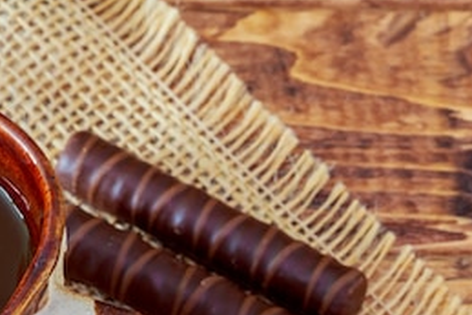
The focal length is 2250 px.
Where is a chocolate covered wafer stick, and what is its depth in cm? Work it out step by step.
Position in the image: (210, 230)
Edge pixels: (61, 153), (359, 306)
Size in pixels = √((359 - 61)² + (306 - 153)²) = 335 px
Physical size ≈ 8.6 cm
Depth = focal length · physical size / size in pixels = 2250 · 8.6 / 335 = 57.8 cm
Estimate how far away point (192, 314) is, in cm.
56.7
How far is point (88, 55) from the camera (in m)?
0.63
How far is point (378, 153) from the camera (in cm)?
62.0
